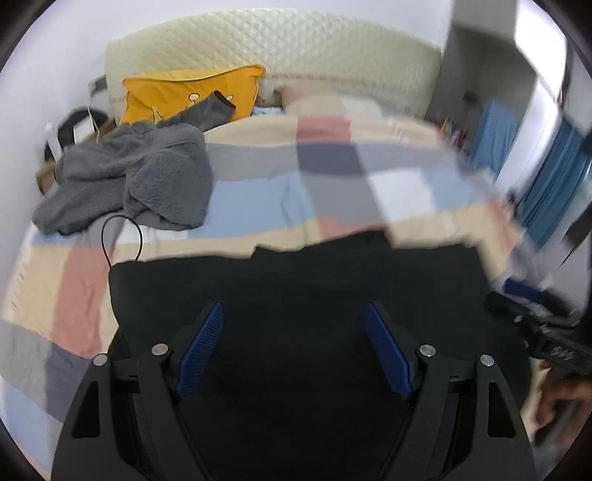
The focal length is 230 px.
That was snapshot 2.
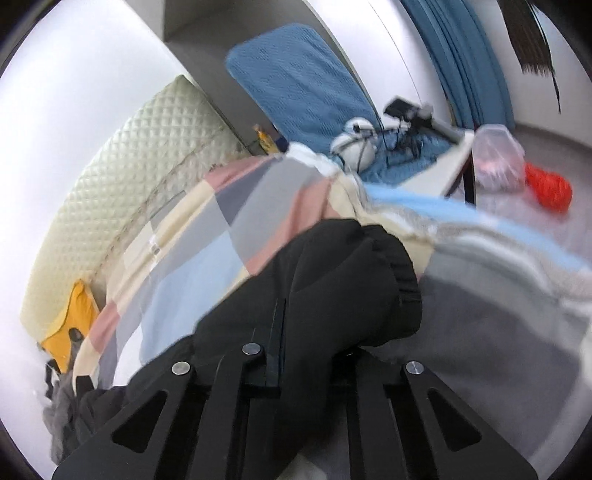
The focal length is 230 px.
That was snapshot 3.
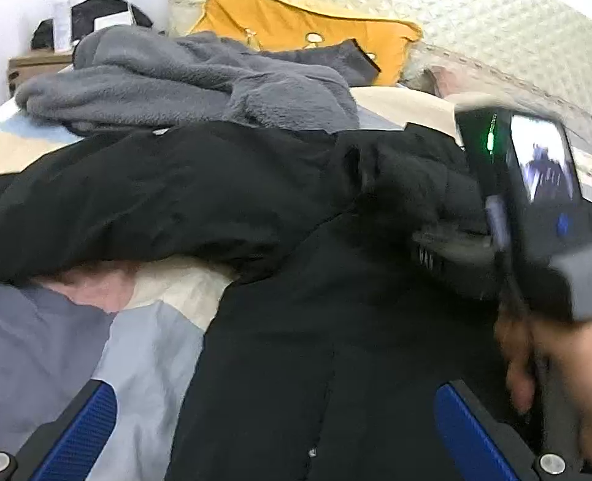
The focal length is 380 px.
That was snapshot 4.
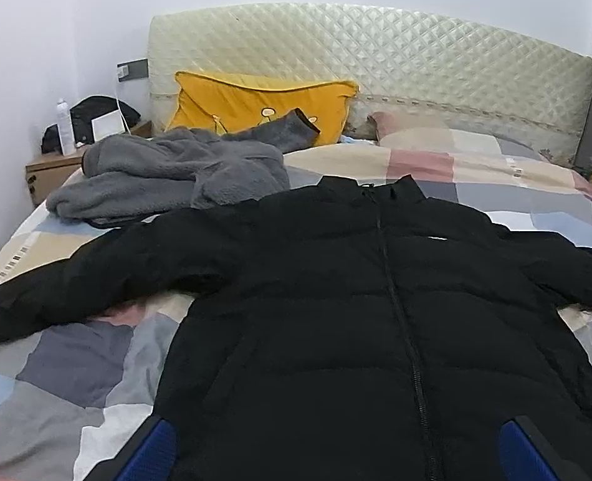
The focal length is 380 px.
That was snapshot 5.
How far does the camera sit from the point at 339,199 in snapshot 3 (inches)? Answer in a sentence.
From where the picture was taken, the point at 339,199 in snapshot 3 is about 10.2 in away.
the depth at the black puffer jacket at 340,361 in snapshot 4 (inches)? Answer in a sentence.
In camera coordinates, the black puffer jacket at 340,361 in snapshot 4 has a depth of 8.8 in.
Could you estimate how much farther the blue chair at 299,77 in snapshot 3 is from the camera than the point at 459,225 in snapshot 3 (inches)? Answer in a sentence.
The extra depth of the blue chair at 299,77 in snapshot 3 over the point at 459,225 in snapshot 3 is 14.2 in.
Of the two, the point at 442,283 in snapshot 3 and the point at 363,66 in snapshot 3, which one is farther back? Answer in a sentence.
Of the point at 442,283 in snapshot 3 and the point at 363,66 in snapshot 3, the more distant from the viewpoint is the point at 363,66 in snapshot 3.
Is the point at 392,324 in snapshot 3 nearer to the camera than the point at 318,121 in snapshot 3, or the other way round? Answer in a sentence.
Between the point at 392,324 in snapshot 3 and the point at 318,121 in snapshot 3, the nearer to the camera turns out to be the point at 392,324 in snapshot 3.
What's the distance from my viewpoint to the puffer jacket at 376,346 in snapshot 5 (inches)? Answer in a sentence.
By my estimate, the puffer jacket at 376,346 in snapshot 5 is 14.9 in from the camera.
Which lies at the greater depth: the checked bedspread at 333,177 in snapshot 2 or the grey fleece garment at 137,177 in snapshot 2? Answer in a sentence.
For the checked bedspread at 333,177 in snapshot 2 versus the grey fleece garment at 137,177 in snapshot 2, the deeper object is the checked bedspread.
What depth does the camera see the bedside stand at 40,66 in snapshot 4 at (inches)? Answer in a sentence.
Along the camera's viewing axis, the bedside stand at 40,66 in snapshot 4 is 33.7 in out.
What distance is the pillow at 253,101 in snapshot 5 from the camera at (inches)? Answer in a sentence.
The depth of the pillow at 253,101 in snapshot 5 is 47.2 in.
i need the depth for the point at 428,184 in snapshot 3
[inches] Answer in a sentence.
The depth of the point at 428,184 in snapshot 3 is 16.7 in.
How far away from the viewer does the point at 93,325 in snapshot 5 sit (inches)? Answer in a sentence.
The point at 93,325 in snapshot 5 is at a depth of 19.4 in.
